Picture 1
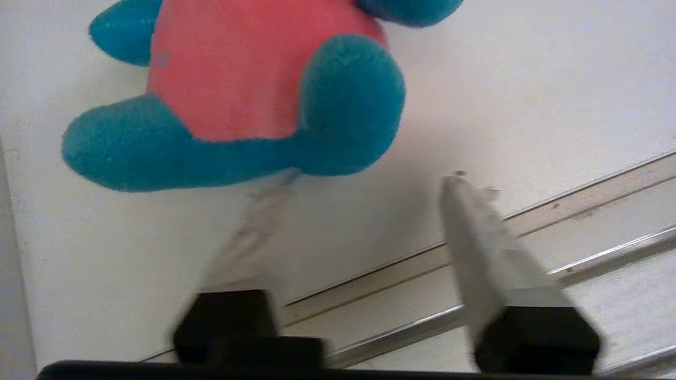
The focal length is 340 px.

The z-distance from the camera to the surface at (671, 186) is 6 inches.
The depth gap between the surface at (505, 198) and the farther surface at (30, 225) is 1 inch.
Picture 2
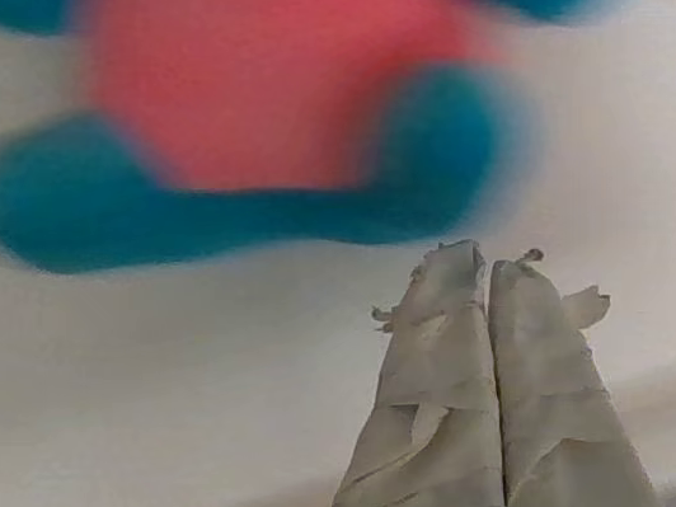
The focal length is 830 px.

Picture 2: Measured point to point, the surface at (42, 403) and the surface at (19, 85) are 3 inches apart.
